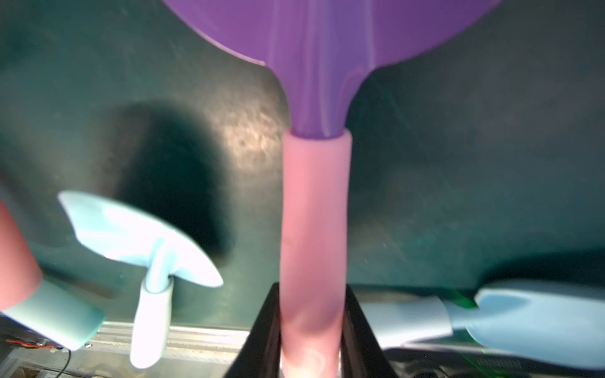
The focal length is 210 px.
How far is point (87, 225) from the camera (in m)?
0.100
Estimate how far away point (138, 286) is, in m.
0.165
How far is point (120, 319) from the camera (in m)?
0.227
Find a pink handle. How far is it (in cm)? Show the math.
Pixel: (301, 298)
Opposite edges: (281, 253), (346, 254)
Apparent size = √((346 − 281)² + (254 − 253)²) = 65 px
Physical size ≈ 2.0 cm
Depth = focal length × physical size ÷ apparent size = 210 × 2.0 ÷ 65 = 6.5 cm
